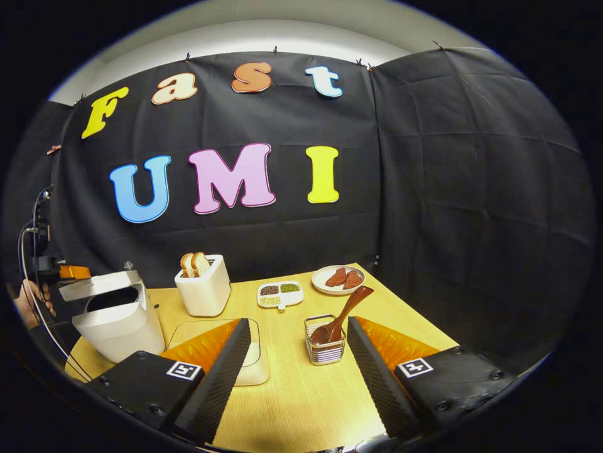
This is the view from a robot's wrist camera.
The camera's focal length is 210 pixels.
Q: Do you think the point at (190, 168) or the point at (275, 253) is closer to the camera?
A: The point at (190, 168), it seems.
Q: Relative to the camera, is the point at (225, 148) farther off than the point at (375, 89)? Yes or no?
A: No.
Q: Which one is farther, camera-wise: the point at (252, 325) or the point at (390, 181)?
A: Probably the point at (390, 181).
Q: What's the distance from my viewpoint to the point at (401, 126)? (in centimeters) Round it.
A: Close to 88 centimetres.
